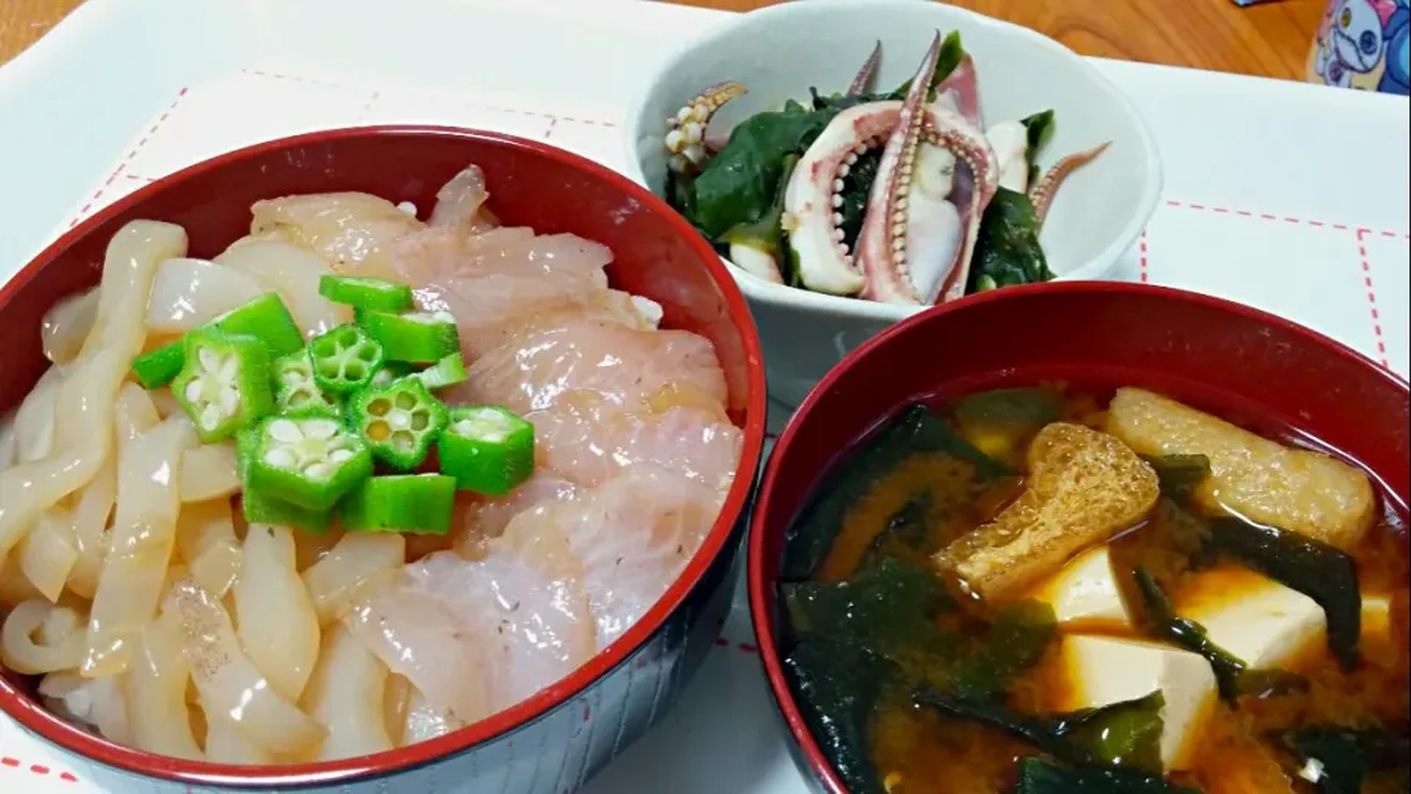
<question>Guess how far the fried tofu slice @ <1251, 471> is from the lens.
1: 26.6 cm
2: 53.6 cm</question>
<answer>1</answer>
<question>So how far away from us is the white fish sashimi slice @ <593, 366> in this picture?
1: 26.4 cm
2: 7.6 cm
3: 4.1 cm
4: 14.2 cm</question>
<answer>1</answer>
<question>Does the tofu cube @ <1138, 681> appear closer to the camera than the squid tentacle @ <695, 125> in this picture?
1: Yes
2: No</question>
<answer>1</answer>
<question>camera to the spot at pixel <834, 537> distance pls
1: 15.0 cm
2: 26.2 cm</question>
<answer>2</answer>
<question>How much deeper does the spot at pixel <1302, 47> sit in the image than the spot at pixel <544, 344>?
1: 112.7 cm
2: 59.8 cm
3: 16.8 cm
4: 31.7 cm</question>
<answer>3</answer>
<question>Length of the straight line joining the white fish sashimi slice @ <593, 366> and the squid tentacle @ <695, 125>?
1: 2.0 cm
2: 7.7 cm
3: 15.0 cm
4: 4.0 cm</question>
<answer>2</answer>
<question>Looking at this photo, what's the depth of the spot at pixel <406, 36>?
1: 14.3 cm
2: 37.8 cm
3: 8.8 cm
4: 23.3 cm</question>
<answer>2</answer>
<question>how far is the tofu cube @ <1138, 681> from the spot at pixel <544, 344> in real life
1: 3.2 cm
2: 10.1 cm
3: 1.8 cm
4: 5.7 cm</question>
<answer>2</answer>
